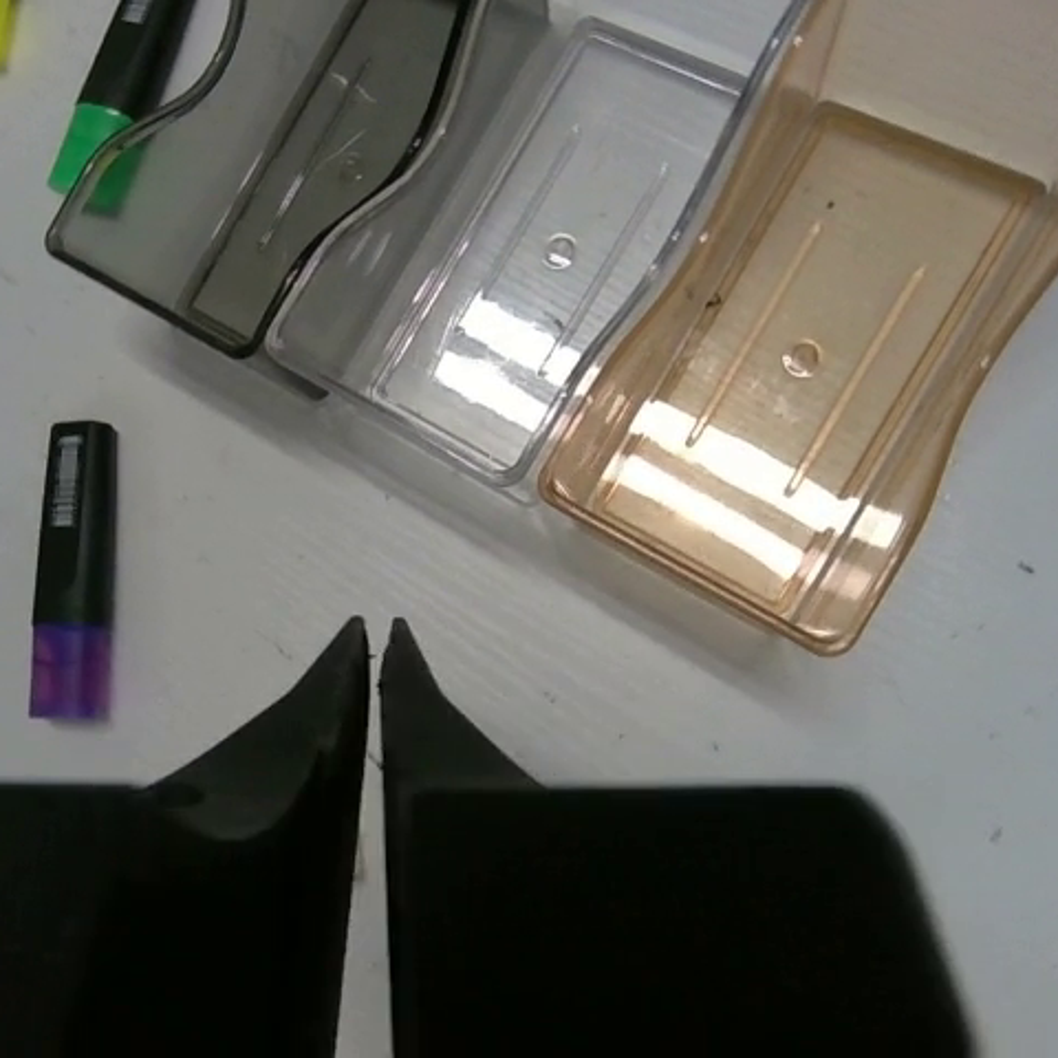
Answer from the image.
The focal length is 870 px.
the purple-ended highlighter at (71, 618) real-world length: 10 cm
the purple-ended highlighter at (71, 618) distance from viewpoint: 30 cm
